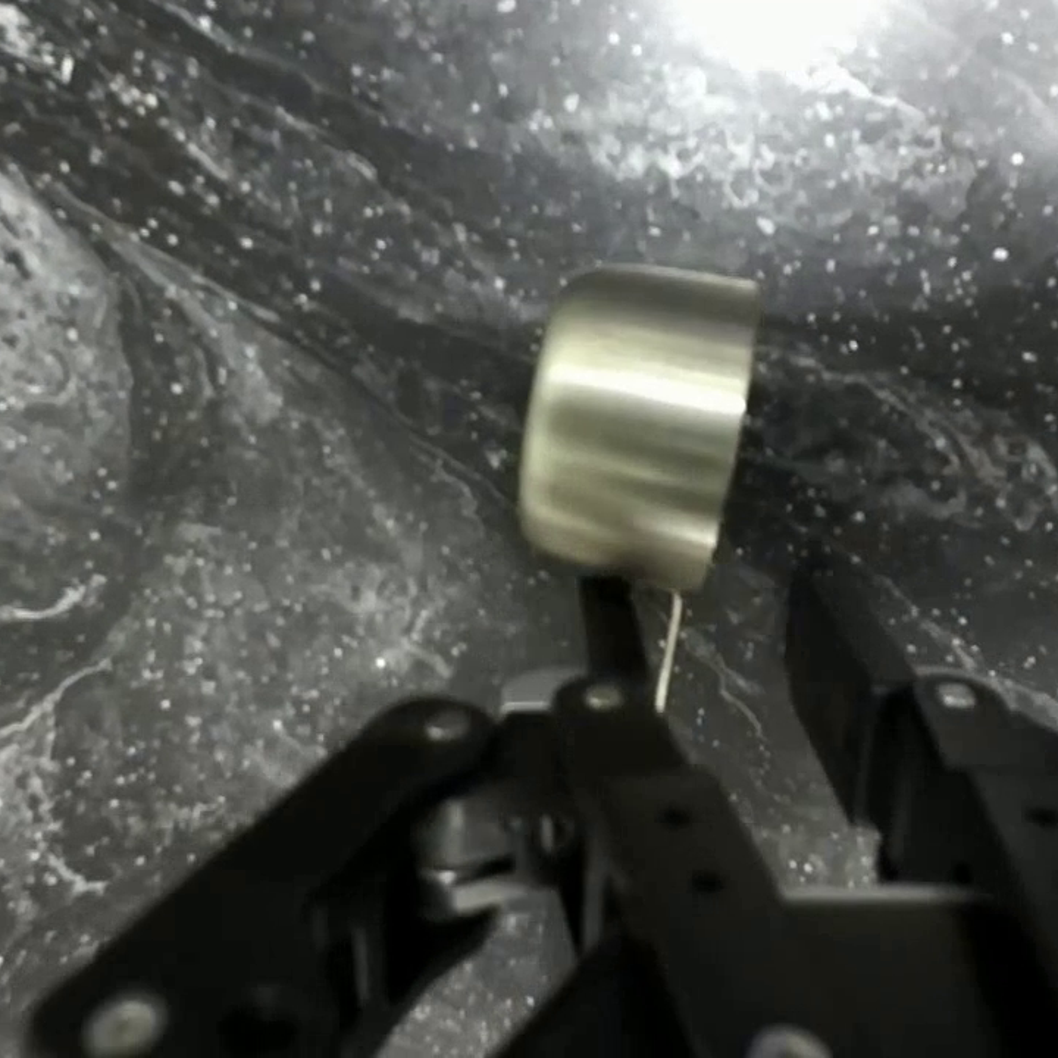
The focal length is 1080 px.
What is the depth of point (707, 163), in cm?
15.5
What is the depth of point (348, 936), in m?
0.10
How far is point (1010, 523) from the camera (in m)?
0.16
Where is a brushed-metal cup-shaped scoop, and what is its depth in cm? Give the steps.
Pixel: (644, 425)
Edge pixels: (607, 570), (662, 267)
Apparent size = √((662 − 607)² + (570 − 267)²) = 308 px
Physical size ≈ 4.0 cm
Distance from the camera = focal length × physical size / apparent size = 1080 × 4.0 / 308 = 14.0 cm
